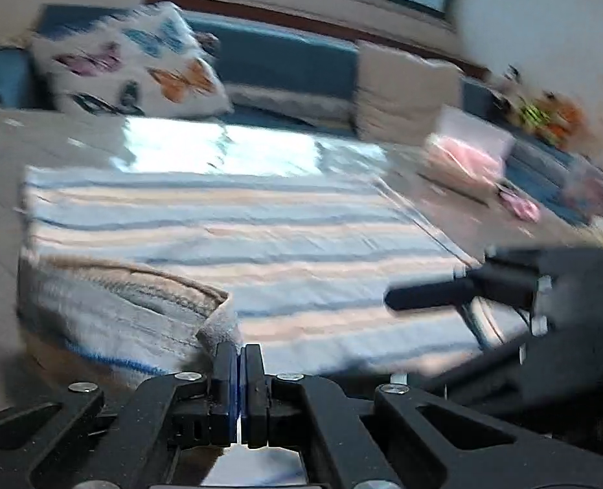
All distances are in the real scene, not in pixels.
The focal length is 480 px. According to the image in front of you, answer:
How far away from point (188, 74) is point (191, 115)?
153 millimetres

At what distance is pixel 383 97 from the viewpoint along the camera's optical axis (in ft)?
6.926

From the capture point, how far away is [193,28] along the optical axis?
178.3cm

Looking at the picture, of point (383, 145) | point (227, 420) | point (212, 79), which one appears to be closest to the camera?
point (227, 420)

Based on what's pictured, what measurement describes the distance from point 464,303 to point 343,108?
2.041 m

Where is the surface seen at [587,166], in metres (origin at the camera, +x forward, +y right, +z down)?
(1.876, 1.295, -0.338)

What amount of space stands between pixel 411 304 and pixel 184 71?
1535mm

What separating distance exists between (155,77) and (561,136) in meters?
1.992

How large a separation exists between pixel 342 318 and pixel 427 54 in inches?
109.82

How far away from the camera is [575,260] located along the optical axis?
222 mm

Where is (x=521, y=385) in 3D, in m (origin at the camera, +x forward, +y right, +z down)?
(0.157, 0.081, 0.050)

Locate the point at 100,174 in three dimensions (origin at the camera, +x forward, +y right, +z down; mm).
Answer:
(447, -198, -70)

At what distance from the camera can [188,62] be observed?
1598 mm

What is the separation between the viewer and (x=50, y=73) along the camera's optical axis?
137.3 cm

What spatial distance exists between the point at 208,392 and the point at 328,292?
0.900 feet

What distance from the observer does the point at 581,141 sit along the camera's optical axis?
214.2 centimetres

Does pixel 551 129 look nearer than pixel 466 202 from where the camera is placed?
No

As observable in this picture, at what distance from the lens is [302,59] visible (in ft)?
6.587

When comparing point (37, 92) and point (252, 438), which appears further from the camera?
point (37, 92)

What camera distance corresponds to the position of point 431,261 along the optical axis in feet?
1.539

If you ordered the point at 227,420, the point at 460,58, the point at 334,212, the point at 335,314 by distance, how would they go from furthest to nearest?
the point at 460,58 → the point at 334,212 → the point at 335,314 → the point at 227,420

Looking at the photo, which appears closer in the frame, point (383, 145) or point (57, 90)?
point (383, 145)

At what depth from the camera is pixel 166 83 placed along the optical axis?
1.529 meters
